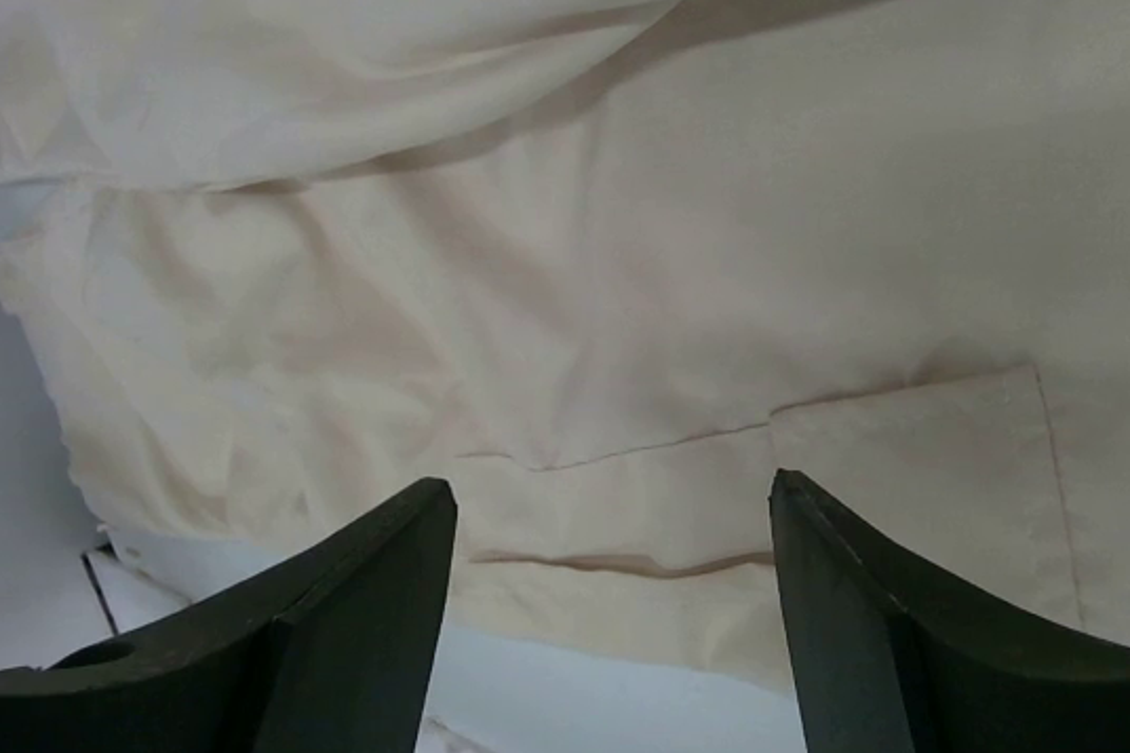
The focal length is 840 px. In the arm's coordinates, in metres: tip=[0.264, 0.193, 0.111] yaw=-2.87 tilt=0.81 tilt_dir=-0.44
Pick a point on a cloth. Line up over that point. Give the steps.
Cloth: at (939, 230)
Spot straight below the gripper: (824, 364)
Offset right in the image ≈ 0.026 m
Offset up in the image ≈ 0.036 m
Image right, in the arm's axes = (cos(yaw), sin(yaw)) = (cos(-2.87), sin(-2.87)) = (-0.963, -0.268)
Image up, in the arm's axes = (-sin(yaw), cos(yaw)) = (0.268, -0.963)
Move = offset right · image right + offset up · image up = 0.026 · (-0.963, -0.268) + 0.036 · (0.268, -0.963) = (-0.015, -0.042) m
New position = tip + move = (0.264, 0.193) + (-0.015, -0.042) = (0.249, 0.151) m
Distance to move = √((-0.015)² + (-0.042)²) = 0.045 m
Already lined up (within 0.02 m)? 0.045 ≥ 0.02, so no
